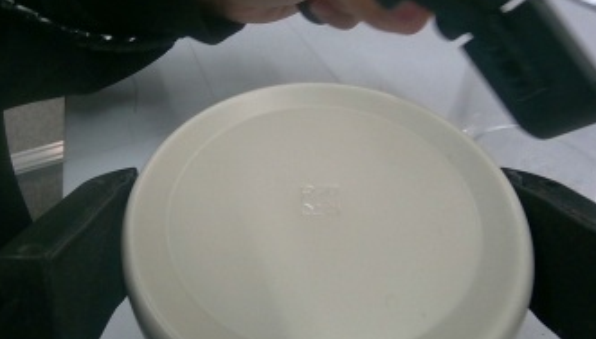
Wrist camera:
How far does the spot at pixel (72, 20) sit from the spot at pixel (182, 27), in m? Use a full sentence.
The real-world distance between the spot at pixel (182, 27) and the spot at pixel (72, 20) is approximately 0.057 meters.
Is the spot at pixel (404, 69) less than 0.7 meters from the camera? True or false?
True
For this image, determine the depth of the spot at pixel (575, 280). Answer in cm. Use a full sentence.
From where the picture was taken, the spot at pixel (575, 280) is about 7.2 centimeters away.
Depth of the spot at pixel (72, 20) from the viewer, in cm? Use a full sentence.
The range from the camera to the spot at pixel (72, 20) is 19.5 centimeters.
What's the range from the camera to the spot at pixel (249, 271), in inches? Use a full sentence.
The spot at pixel (249, 271) has a depth from the camera of 2.7 inches.
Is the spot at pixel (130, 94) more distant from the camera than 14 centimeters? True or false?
True
